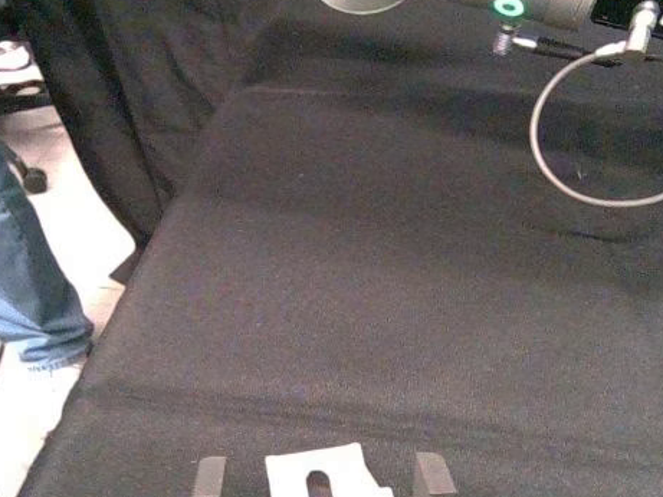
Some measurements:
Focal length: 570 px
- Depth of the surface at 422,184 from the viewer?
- About 33.9 centimeters
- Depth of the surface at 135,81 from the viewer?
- About 103.4 centimeters
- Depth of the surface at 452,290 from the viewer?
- About 27.7 centimeters
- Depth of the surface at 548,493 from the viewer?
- About 20.5 centimeters
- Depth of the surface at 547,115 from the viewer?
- About 39.7 centimeters
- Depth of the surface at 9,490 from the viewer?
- About 64.9 centimeters
